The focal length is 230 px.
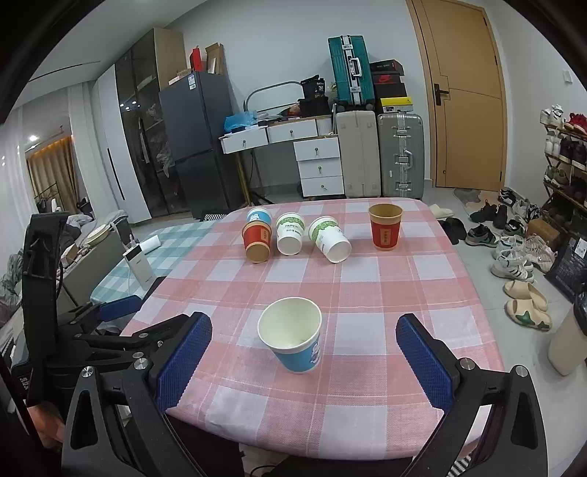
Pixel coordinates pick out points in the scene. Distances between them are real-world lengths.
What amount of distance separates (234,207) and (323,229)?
1.872 m

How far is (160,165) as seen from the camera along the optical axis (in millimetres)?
2054

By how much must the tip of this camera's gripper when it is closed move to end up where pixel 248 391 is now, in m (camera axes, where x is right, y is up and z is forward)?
(-0.074, -0.147, 0.126)

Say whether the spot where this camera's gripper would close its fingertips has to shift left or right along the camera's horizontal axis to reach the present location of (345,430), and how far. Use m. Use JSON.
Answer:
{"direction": "right", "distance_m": 0.047}

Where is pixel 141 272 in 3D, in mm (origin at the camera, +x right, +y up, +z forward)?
(-549, -64, 621)

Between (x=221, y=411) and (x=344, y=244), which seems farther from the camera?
(x=344, y=244)

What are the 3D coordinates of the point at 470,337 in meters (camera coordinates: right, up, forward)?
(0.250, -0.125, 0.249)

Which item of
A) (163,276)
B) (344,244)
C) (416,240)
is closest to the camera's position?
(344,244)

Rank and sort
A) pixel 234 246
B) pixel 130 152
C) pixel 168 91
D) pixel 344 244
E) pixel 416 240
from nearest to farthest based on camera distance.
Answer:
1. pixel 344 244
2. pixel 416 240
3. pixel 234 246
4. pixel 168 91
5. pixel 130 152

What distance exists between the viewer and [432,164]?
6.220ft

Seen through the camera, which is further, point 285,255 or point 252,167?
point 252,167

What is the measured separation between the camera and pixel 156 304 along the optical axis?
43.3 centimetres

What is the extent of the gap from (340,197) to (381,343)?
1695 mm

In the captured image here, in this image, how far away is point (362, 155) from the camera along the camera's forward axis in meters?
1.574

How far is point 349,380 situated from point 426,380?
8.27 inches

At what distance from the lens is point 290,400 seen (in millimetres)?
240

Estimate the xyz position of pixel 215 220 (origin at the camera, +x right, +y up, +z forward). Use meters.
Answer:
(-0.426, 0.163, 1.033)

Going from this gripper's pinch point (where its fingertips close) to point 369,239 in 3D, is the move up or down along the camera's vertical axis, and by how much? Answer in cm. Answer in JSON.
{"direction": "up", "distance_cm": 7.2}

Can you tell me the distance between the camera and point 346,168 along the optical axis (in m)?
1.670

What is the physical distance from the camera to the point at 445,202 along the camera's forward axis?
167.8 centimetres

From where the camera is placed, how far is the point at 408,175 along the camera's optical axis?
153.7 cm

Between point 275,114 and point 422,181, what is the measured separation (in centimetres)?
148.9

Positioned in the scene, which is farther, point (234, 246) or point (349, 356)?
point (234, 246)

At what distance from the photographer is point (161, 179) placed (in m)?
2.149

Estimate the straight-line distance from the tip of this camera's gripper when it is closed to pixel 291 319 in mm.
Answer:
150

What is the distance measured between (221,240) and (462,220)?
1.665 meters

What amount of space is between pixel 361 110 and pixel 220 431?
6.171 ft
